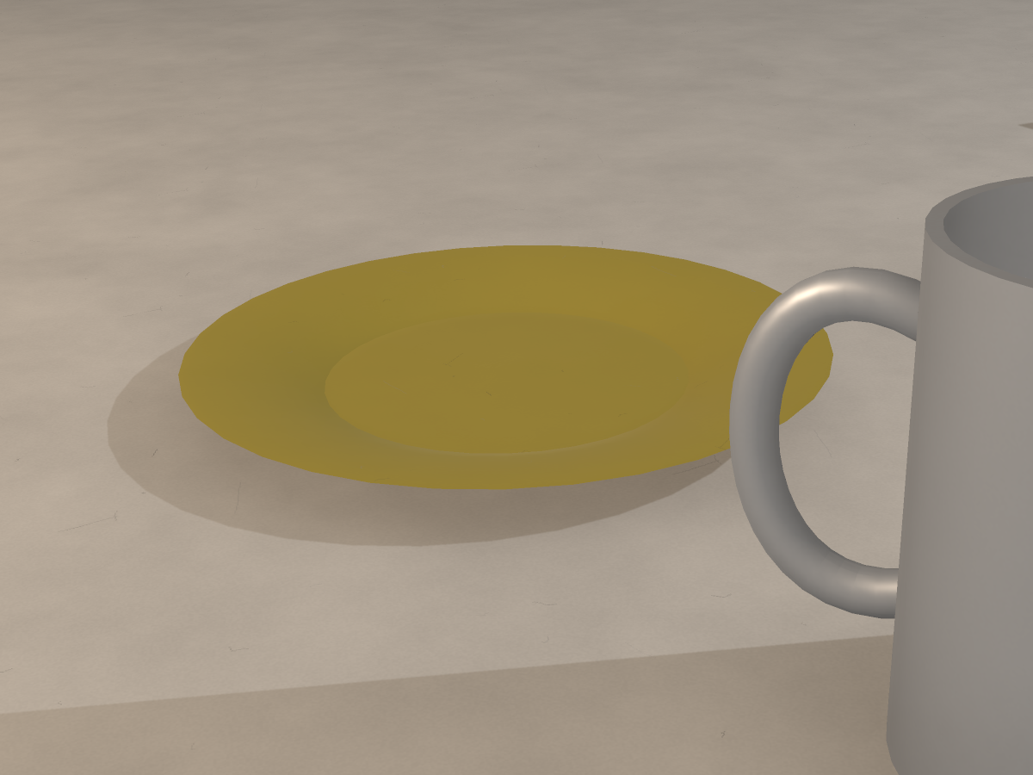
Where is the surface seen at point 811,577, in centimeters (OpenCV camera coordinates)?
(5.8, 3.8, 29.9)

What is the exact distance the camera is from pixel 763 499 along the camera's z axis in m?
0.299

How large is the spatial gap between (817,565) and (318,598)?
11.8 centimetres

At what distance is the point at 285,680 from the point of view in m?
0.320

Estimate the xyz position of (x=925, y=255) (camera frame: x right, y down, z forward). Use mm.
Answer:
(69, -22, 254)

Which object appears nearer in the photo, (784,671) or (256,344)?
(784,671)

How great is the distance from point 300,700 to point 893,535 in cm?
15.1

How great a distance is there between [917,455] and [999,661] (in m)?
0.037

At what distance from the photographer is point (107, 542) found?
37.9 cm

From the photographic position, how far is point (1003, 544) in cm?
24.3

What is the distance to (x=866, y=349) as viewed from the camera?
482 millimetres

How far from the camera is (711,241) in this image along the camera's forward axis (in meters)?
0.590

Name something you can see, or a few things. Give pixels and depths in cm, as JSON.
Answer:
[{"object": "mug", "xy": [949, 486], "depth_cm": 25.1}]

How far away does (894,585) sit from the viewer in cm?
29.2

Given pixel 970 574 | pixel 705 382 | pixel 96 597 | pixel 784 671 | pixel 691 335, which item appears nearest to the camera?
pixel 970 574

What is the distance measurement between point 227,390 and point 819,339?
0.576 feet

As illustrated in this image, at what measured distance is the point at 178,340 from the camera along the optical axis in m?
0.509

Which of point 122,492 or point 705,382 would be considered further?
point 705,382
